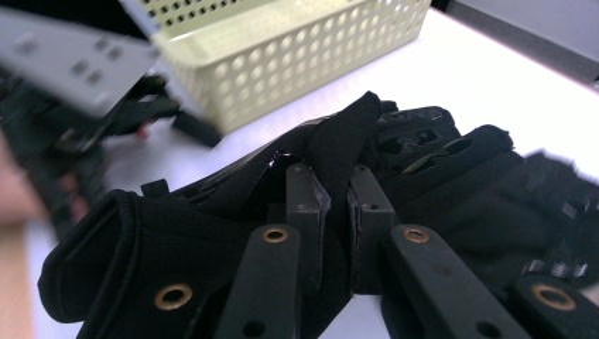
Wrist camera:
Measured from the camera, the spot at (233, 31) is 0.387 m away.
The camera's distance to the spot at (377, 88) comes out to 0.315 m.
The straight-line distance between the spot at (335, 277) and the spot at (459, 235) is 0.053 m.
The scene depth at the spot at (348, 14) is 0.270 m.
Looking through the camera, the spot at (335, 277) is about 0.082 m away.
The range from the camera to the spot at (459, 235) is 0.107 m.
